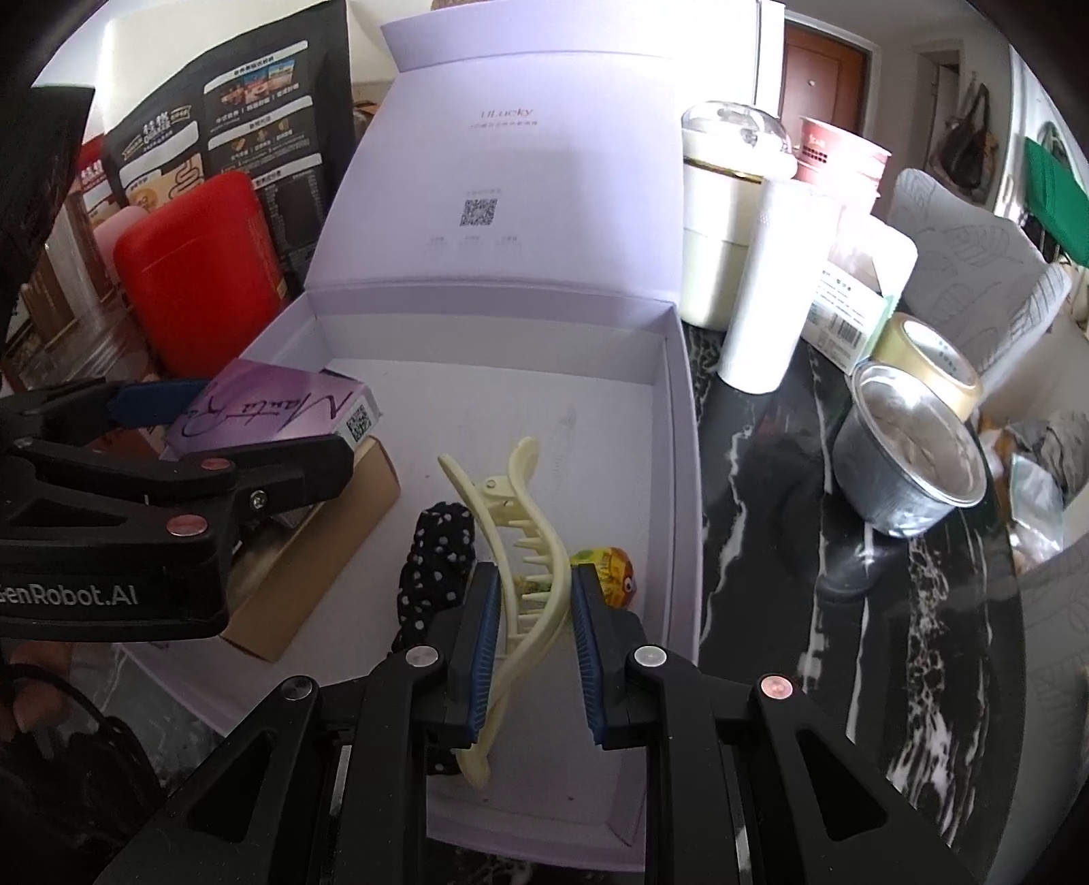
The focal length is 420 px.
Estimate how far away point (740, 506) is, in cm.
18.3
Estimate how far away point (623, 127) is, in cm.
18.9
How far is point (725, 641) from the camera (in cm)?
14.3
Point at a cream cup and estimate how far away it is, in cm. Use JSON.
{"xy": [715, 239], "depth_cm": 21.0}
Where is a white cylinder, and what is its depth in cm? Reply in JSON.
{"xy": [776, 286], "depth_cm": 18.2}
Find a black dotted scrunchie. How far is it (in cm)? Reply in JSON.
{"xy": [436, 559], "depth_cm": 13.9}
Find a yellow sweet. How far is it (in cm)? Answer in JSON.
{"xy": [610, 569], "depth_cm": 13.6}
